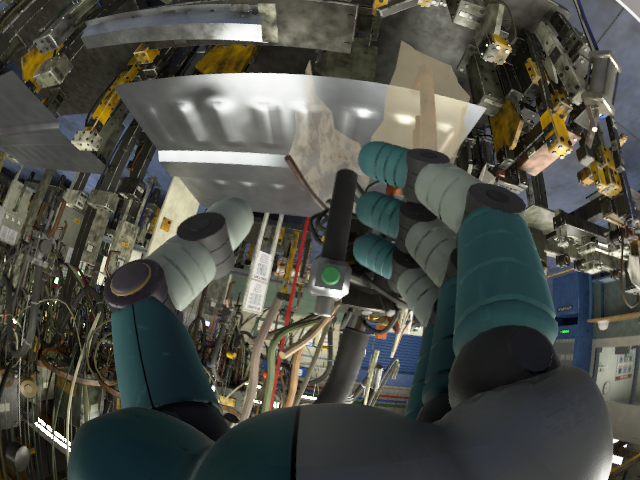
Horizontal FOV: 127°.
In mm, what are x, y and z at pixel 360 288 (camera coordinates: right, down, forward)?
(61, 73, 427)

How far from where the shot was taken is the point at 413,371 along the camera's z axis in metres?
6.919

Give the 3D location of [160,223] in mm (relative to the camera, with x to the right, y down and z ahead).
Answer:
(-976, -101, 1581)

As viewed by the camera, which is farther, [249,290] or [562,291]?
[562,291]

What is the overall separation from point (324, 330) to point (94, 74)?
1951 mm

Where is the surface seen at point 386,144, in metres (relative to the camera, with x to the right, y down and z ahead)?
(0.041, -0.059, 0.169)

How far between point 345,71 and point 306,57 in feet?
1.751

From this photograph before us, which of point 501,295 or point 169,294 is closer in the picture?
point 501,295

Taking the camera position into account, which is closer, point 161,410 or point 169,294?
point 161,410

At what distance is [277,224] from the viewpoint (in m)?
3.232

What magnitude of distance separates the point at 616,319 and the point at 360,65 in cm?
506.7

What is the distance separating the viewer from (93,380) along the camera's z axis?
4.587ft

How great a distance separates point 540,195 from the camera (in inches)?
50.89

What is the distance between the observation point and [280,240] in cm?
340.5

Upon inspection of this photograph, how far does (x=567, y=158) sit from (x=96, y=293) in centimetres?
368.2

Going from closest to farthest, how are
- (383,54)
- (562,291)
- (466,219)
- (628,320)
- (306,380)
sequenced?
(466,219) → (306,380) → (383,54) → (628,320) → (562,291)

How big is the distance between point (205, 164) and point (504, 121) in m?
1.069

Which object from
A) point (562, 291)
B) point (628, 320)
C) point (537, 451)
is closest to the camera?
point (537, 451)

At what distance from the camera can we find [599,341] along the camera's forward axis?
9.843ft

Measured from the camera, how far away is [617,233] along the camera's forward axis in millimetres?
705

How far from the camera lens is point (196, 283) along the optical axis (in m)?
0.143

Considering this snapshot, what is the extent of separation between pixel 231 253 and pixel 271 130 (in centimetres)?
72.9

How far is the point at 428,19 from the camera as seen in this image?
786 millimetres
